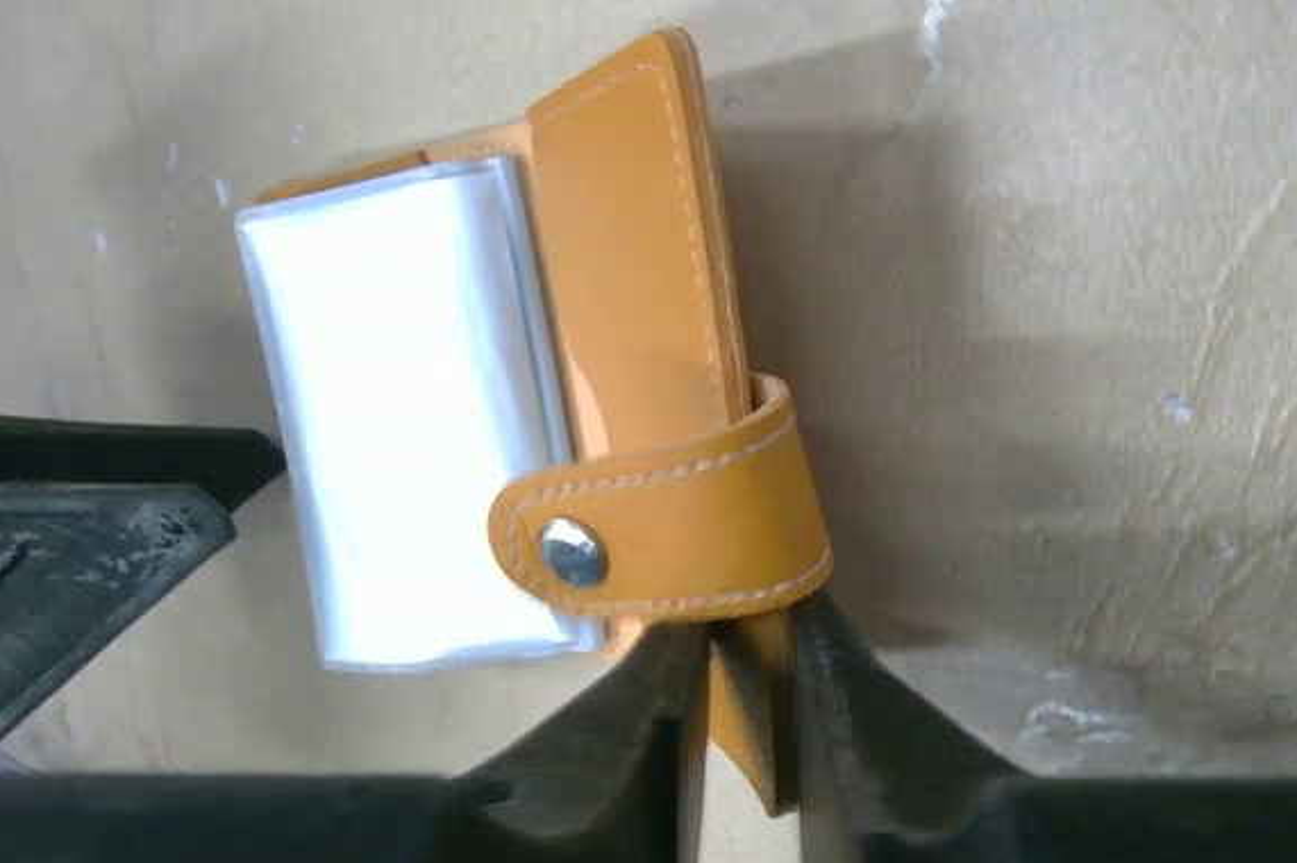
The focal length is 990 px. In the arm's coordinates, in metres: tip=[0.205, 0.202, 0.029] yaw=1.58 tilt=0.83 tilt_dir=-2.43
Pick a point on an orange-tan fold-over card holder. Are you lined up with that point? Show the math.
Orange-tan fold-over card holder: pixel (684, 489)
Spot straight below the gripper: (825, 564)
Gap right in the image ≈ 0.008 m, ignoring height (the point only appears left of the landing spot because of the viewpoint)
Gap up in the image ≈ 0.026 m
Image right, in the arm's axes = (cos(yaw), sin(yaw)) = (cos(1.58), sin(1.58)) = (-0.009, 1.000)
Image up, in the arm's axes = (-sin(yaw), cos(yaw)) = (-1.000, -0.009)
Move = gap right × image right + gap up × image up = 0.008 × (-0.009, 1.000) + 0.026 × (-1.000, -0.009) = (-0.026, 0.008) m
Goal = tip + move = (0.205, 0.202) + (-0.026, 0.008) = (0.179, 0.210) m
Distance to move = √((-0.026)² + 0.008²) = 0.027 m
Lined up (within 0.02 m)? 0.027 ≥ 0.02, so no
